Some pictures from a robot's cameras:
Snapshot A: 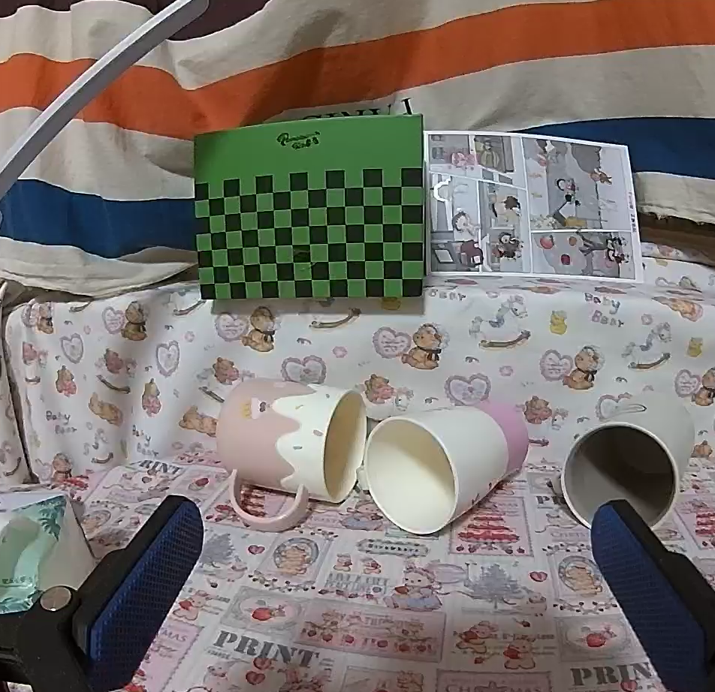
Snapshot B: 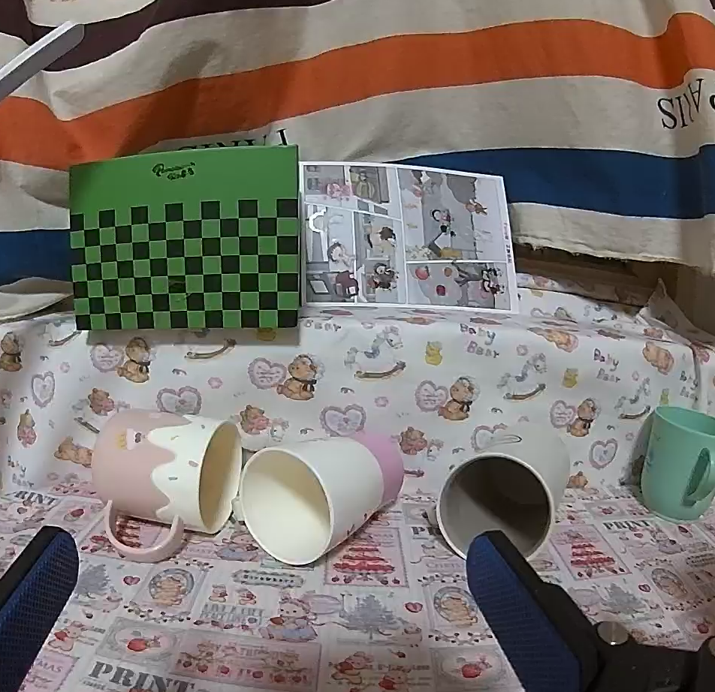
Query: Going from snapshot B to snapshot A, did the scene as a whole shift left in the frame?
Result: no
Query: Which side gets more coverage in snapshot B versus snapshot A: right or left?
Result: right
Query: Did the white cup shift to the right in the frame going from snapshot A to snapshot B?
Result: no
